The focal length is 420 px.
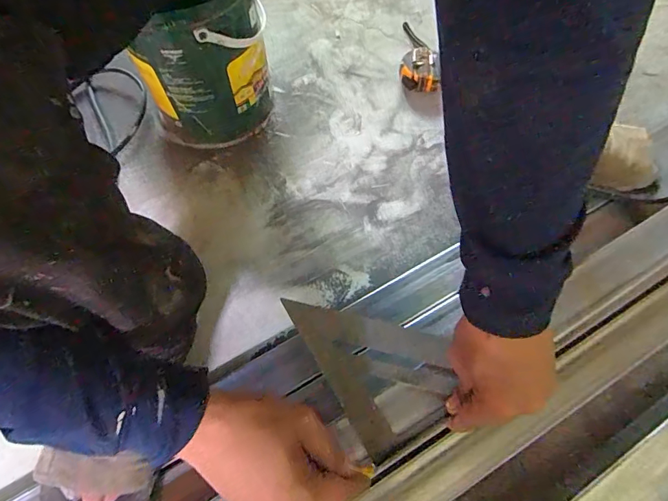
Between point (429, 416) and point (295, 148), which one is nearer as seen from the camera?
point (429, 416)

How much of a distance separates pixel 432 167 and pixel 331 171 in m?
0.142

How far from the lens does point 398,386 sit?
0.401 meters

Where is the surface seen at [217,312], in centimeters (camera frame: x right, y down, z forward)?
(-13.9, 7.4, 50.5)

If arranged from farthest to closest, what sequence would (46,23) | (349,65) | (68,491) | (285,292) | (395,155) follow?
1. (349,65)
2. (395,155)
3. (285,292)
4. (68,491)
5. (46,23)

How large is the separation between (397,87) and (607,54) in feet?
1.417

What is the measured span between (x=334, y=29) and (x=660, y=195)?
20.83 inches

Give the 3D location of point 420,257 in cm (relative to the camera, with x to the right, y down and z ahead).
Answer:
(10.9, 0.9, 53.2)

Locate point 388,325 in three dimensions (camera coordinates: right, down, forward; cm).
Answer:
(5.5, 7.6, 43.3)

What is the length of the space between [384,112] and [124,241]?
17.05 inches

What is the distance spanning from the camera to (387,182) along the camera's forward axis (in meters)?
0.581

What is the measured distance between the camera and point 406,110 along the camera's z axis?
631mm

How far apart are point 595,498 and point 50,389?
0.457m

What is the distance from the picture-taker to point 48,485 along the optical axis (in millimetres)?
374

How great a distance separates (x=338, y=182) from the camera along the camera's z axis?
581 mm

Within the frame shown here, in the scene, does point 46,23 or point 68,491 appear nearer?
point 46,23

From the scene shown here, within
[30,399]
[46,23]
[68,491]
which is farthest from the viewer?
[68,491]

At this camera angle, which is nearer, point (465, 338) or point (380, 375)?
point (465, 338)

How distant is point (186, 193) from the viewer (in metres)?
0.572

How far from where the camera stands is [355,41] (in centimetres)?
68.9

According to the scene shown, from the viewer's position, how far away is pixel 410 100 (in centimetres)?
63.9

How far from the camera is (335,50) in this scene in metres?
0.683

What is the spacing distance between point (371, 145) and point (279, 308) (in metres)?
0.269
